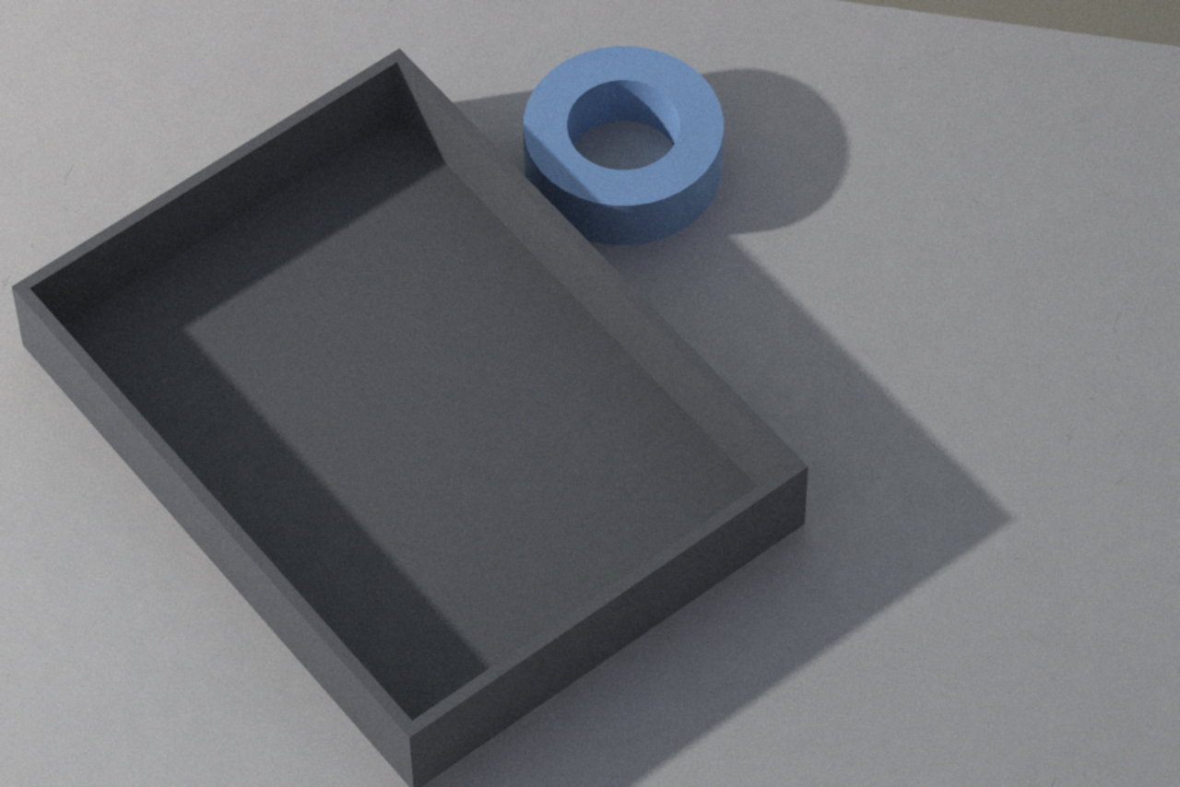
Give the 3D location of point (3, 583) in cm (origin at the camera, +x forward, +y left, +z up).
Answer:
(121.1, 15.8, -5.1)

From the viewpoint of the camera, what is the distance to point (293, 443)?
1232mm

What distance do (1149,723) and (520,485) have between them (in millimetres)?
182

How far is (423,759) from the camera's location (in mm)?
1165

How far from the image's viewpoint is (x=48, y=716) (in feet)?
3.898

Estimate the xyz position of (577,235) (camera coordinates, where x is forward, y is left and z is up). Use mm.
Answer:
(1239, 3, 44)

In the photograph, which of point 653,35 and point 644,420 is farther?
point 653,35

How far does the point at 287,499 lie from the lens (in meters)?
1.222

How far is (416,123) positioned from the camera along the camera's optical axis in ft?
4.224

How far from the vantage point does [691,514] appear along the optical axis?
1.219 metres

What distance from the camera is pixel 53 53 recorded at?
1.312m

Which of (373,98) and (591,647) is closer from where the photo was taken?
(591,647)

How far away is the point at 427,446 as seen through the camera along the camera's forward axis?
123.1 centimetres

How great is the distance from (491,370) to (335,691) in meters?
0.112

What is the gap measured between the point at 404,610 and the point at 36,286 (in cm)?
13.8

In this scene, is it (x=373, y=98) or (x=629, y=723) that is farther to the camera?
(x=373, y=98)

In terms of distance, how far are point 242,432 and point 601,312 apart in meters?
0.105

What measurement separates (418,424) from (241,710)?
9.9 cm

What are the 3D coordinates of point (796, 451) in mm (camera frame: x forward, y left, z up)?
(1233, -57, -16)

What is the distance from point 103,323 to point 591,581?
0.526 feet

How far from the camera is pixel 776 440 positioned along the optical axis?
120.1 cm
